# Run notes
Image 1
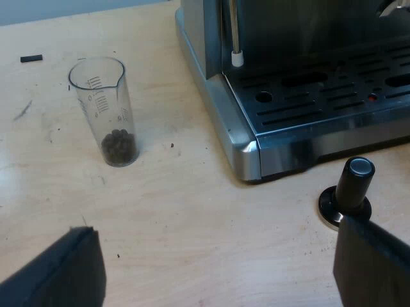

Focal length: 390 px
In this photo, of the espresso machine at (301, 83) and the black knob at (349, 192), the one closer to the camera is the black knob.
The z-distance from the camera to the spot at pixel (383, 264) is 9.2 cm.
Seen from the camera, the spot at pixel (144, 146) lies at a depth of 45.5 cm.
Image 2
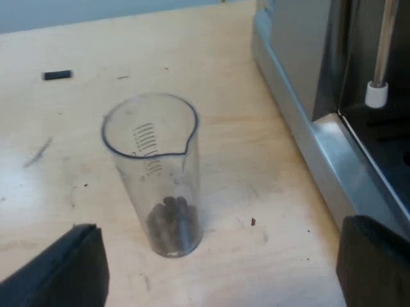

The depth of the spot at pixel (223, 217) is 29.7 cm.
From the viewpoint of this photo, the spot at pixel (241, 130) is 36.3 cm away.
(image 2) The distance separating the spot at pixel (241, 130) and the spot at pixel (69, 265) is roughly 28.2 cm.
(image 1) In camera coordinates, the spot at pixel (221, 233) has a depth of 37.4 cm.
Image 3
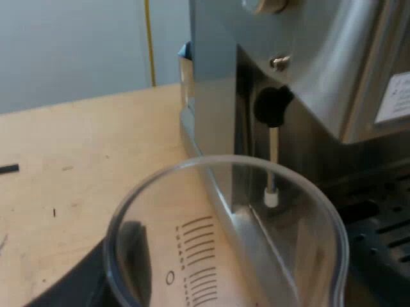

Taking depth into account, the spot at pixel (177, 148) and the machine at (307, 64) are 33.4 cm apart.
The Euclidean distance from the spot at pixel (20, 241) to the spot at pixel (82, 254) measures 7.0 cm.
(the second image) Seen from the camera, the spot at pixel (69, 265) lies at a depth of 9.4 cm.
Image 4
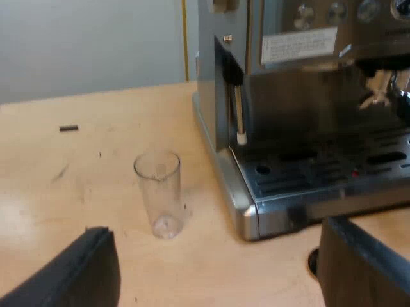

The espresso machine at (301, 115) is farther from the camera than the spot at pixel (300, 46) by 19.3 cm.
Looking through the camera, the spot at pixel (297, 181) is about 48.4 cm away.
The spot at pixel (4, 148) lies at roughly 64.5 cm from the camera.
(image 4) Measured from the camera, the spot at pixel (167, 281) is 44.3 cm away.
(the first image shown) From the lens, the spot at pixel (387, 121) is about 40.1 cm away.
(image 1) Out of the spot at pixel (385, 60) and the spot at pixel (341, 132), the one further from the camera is the spot at pixel (385, 60).
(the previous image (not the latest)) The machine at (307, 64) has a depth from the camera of 19.5 cm.
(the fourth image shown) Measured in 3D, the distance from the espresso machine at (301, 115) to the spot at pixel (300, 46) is 20.2 cm.
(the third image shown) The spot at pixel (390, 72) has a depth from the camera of 15.9 cm.
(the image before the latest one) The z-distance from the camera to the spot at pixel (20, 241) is 40.7 cm.
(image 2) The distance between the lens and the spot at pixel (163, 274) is 26.8 cm.
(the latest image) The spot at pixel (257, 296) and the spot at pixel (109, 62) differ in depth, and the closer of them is the spot at pixel (257, 296).
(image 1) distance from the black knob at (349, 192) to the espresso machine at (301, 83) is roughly 15.0 cm
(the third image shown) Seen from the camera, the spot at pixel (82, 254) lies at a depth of 39.5 cm.
